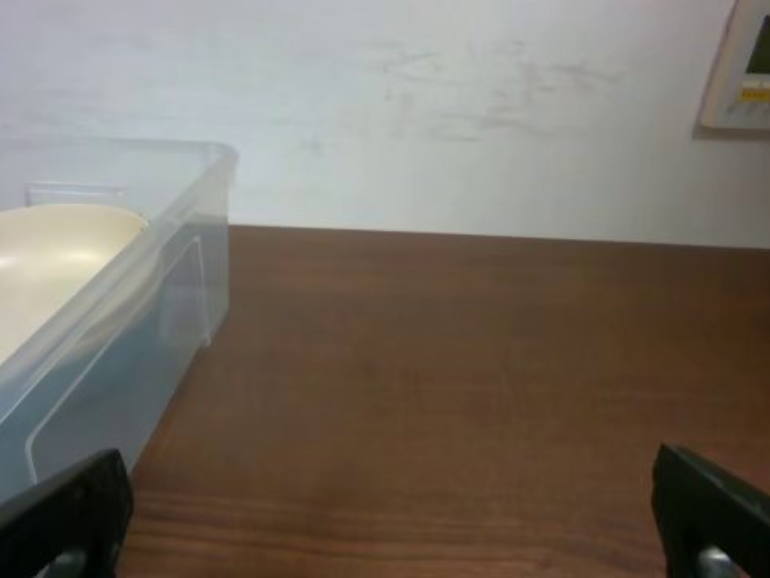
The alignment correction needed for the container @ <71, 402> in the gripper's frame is 0.13 m left and 0.06 m down.
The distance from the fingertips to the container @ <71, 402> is 0.18 m.
